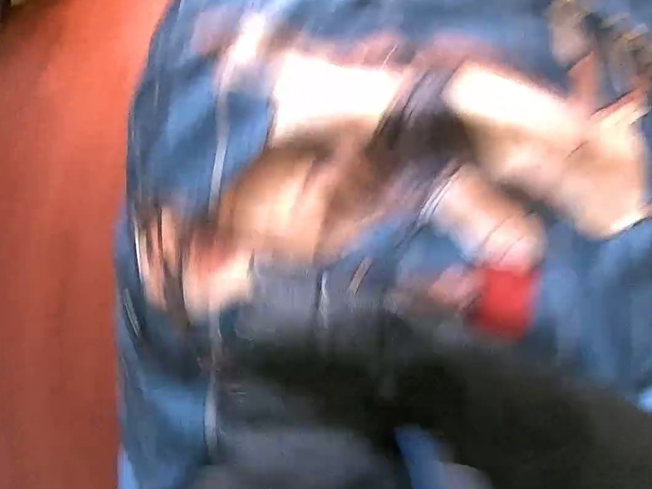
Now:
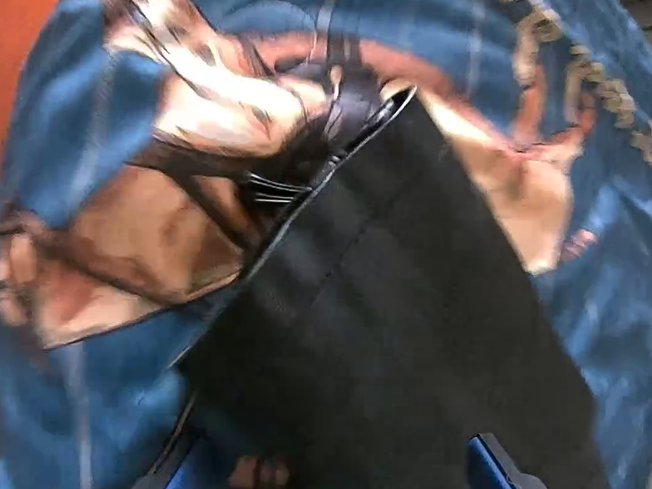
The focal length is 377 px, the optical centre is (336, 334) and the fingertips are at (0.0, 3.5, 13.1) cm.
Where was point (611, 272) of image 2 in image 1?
out of view
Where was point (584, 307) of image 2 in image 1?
out of view
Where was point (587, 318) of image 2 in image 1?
out of view
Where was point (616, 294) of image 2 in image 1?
out of view
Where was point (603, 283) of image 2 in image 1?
out of view
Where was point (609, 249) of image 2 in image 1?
out of view
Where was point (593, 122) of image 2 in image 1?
[649, 85]
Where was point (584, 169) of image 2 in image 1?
out of view
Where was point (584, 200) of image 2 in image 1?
out of view
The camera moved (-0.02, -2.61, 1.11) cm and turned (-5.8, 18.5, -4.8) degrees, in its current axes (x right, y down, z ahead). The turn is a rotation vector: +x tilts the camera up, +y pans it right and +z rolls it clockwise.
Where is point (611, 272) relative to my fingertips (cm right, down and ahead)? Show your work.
Same point in image 1: out of view, so can't triangulate
Depth by eye ≈ 20.7 cm
Right of the camera ≈ 19.0 cm
Down from the camera ≈ -4.2 cm
From the fingertips = (right, down, depth) - fingertips = (19.0, -4.2, 20.7) - (0.0, 3.5, 13.1) = (19.0, -7.7, 7.6) cm
Between the fingers? no
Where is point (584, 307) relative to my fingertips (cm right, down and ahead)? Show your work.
Same point in image 1: out of view, so can't triangulate
Depth by eye ≈ 19.0 cm
Right of the camera ≈ 14.9 cm
Down from the camera ≈ -1.6 cm
From the fingertips = (right, down, depth) - fingertips = (14.9, -1.6, 19.0) - (0.0, 3.5, 13.1) = (14.9, -5.1, 5.9) cm
Between the fingers? no
